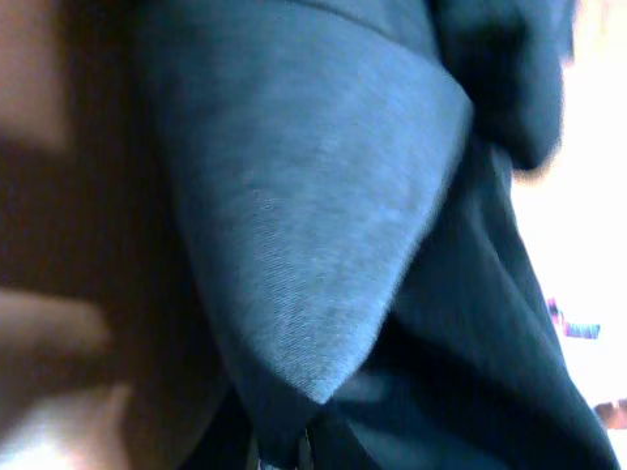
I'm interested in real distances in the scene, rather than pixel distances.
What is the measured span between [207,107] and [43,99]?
0.101 ft

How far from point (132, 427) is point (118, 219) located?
2.00 inches

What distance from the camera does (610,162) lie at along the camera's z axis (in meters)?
0.615

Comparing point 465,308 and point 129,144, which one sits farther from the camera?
point 465,308

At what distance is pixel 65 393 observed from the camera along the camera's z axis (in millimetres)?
82

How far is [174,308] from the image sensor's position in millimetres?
110

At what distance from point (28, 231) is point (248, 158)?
0.140 ft

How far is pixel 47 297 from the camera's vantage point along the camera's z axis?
0.254 ft

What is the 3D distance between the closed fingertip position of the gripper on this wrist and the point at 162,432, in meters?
0.038

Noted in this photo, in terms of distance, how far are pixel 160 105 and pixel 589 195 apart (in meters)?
0.704

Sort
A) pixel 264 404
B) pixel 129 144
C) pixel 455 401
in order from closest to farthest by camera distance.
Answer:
1. pixel 264 404
2. pixel 129 144
3. pixel 455 401

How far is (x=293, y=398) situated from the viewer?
0.073 meters

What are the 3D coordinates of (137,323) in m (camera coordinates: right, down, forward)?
(-0.042, 0.021, 0.098)

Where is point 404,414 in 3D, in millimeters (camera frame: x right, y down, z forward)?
(26, 53, 127)

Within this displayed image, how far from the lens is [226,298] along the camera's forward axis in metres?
0.075

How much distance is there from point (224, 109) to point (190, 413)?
8.7cm

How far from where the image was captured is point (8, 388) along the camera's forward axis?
0.235ft

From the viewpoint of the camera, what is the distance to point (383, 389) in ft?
0.429

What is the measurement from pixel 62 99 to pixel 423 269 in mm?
112

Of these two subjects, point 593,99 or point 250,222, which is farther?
point 593,99

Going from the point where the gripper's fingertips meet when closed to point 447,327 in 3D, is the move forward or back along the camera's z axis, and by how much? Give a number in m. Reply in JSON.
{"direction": "forward", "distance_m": 0.036}

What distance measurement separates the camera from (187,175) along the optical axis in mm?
77

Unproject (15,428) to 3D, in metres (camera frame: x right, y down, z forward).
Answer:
(-0.055, 0.036, 0.073)

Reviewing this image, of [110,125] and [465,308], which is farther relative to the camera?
[465,308]

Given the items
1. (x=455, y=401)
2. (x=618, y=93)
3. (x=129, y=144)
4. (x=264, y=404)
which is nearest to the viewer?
(x=264, y=404)

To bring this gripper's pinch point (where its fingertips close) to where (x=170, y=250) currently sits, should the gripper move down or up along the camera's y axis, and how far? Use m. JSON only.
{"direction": "up", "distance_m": 0.030}

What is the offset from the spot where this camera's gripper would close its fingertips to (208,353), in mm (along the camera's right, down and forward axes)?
(-22, 1, 29)
